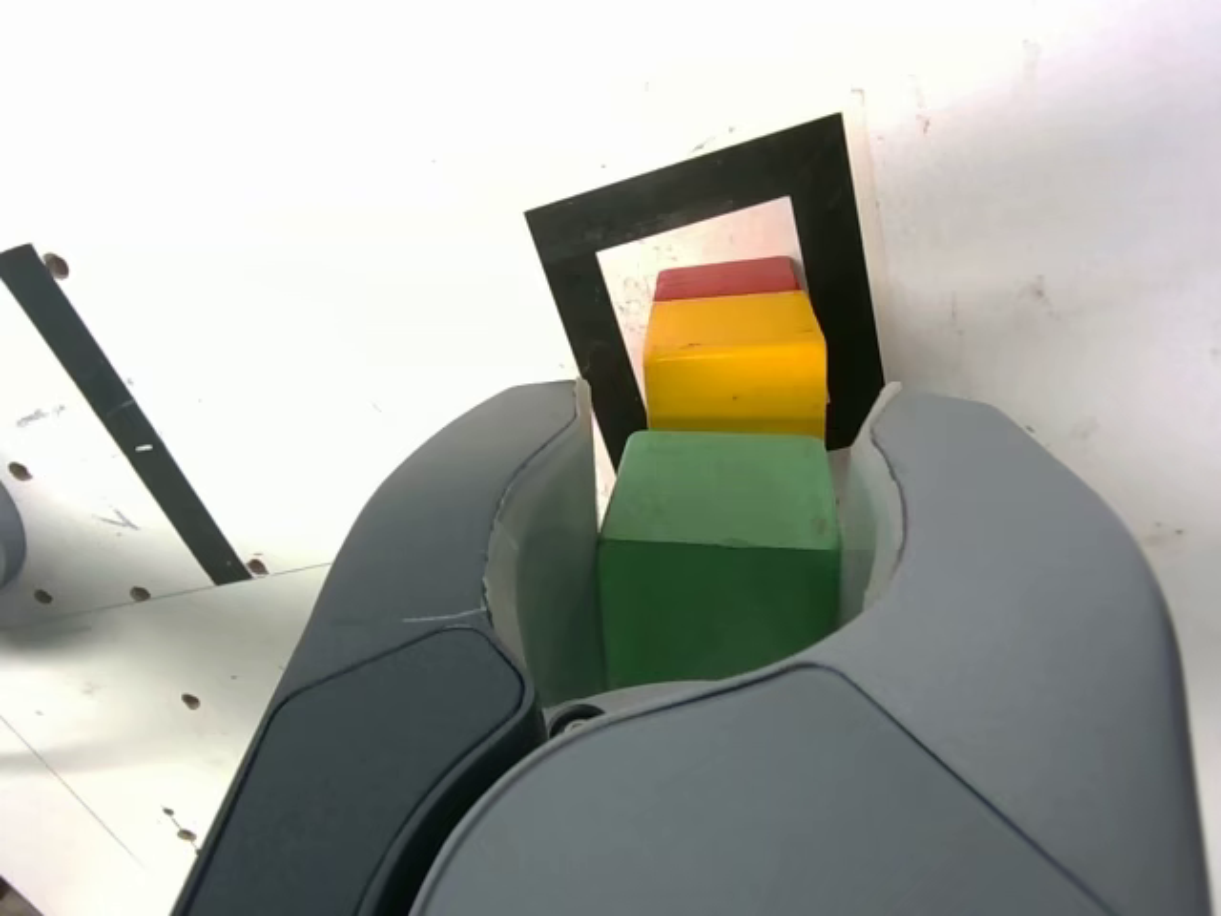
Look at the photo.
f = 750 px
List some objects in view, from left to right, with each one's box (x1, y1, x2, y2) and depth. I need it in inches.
- yellow block: [645, 292, 828, 437]; 6.4 in
- red block: [654, 256, 801, 302]; 8.5 in

